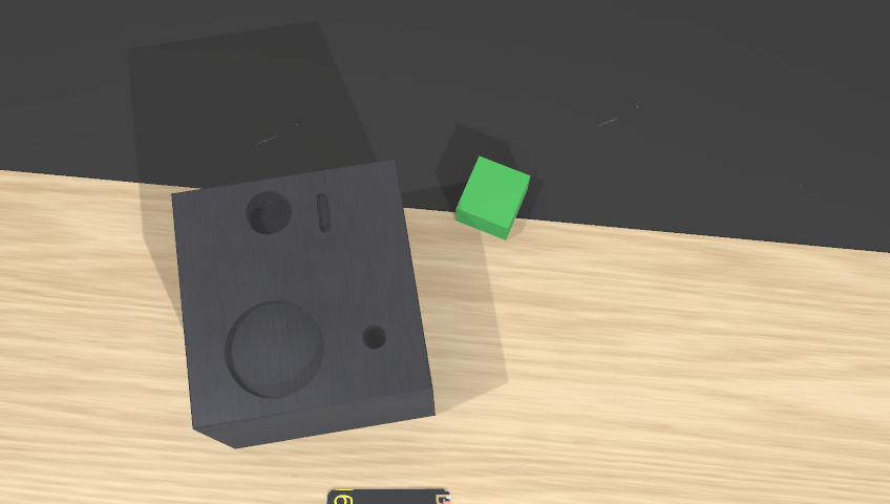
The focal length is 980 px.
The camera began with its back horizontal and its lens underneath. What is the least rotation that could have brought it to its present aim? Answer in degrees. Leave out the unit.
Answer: 17
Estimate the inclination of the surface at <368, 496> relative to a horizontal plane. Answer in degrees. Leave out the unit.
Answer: 0
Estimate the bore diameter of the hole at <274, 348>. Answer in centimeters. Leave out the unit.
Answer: 3.8
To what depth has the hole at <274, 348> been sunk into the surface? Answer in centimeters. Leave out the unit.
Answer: 0.5
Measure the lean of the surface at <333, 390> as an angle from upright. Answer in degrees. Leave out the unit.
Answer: 90
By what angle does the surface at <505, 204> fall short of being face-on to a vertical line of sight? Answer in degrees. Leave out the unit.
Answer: 0
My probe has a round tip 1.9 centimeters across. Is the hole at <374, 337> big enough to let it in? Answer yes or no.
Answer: no
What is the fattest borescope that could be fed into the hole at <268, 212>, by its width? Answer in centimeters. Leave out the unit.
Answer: 1.8
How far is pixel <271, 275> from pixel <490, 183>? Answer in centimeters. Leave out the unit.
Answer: 12.2
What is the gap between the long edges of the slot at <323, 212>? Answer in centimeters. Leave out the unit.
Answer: 0.5
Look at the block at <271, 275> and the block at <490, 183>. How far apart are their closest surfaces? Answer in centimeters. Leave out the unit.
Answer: 2.5
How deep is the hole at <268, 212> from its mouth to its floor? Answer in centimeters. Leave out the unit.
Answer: 1.1
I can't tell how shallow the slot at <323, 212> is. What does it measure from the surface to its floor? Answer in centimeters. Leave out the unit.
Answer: 0.3
